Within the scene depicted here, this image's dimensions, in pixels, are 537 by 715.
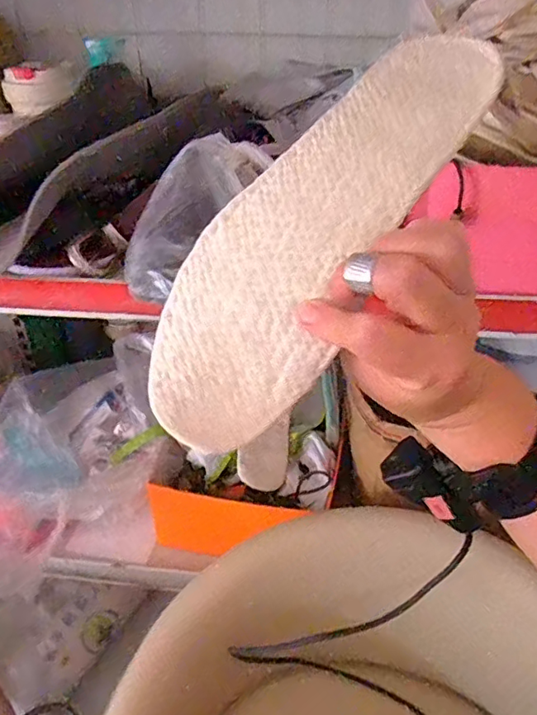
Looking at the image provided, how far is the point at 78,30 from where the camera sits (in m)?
0.651

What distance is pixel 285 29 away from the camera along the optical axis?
0.619m

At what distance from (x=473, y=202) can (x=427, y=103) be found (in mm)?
165

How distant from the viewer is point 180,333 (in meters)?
0.254

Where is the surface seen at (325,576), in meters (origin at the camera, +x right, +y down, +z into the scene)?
(0.060, 0.230, 0.559)

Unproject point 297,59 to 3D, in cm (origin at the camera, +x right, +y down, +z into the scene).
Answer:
(3.4, -34.5, 61.8)

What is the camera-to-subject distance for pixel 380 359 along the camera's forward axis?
0.225 metres

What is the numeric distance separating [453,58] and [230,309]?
179 millimetres

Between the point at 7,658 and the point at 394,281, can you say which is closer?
the point at 394,281

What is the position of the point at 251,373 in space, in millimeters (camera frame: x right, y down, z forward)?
(-8, 8, 255)

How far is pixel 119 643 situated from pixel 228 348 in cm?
91.8

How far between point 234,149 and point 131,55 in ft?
0.920

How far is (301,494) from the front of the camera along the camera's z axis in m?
0.651

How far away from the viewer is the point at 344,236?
25.2cm

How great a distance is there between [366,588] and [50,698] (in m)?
0.673

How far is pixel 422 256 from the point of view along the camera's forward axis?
21.5 centimetres

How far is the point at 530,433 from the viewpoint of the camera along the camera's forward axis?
287 mm

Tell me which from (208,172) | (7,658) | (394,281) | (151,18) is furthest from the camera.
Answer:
(7,658)

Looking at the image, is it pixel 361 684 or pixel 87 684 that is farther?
pixel 87 684

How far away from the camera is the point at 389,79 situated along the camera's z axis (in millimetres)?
277

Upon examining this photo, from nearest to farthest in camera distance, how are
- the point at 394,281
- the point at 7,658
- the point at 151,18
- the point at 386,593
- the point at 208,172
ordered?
the point at 394,281 → the point at 208,172 → the point at 386,593 → the point at 151,18 → the point at 7,658

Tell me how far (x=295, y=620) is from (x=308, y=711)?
0.097 metres

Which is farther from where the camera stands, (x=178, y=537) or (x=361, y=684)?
(x=178, y=537)
